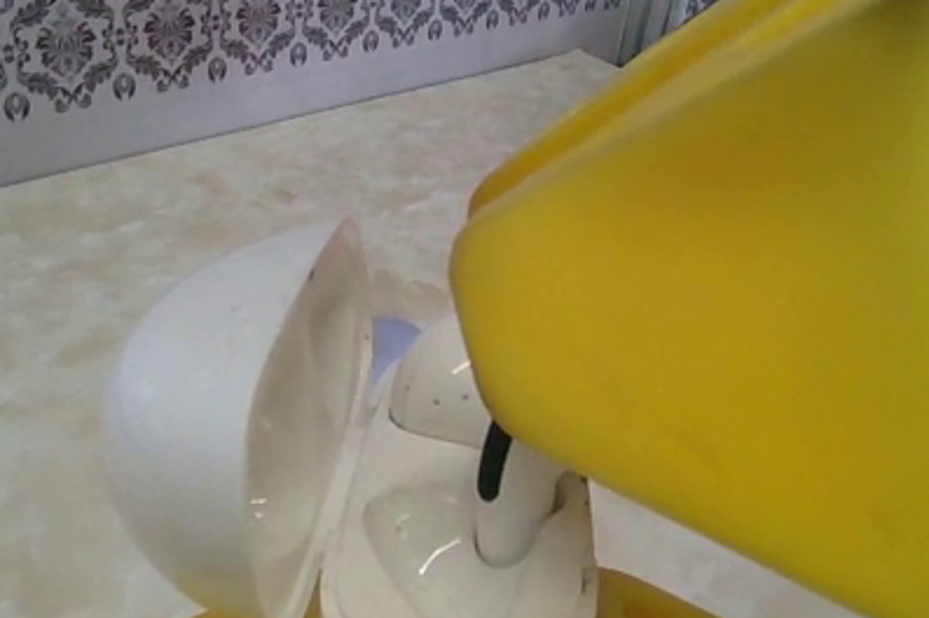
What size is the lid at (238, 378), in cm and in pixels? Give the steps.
Actual size ≈ 3.0 cm
Edges: (192, 598), (269, 238)
Apparent size = √((269 - 192)² + (598 - 238)²) = 368 px
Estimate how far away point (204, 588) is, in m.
0.063
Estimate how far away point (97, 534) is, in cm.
30.5
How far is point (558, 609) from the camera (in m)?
0.063
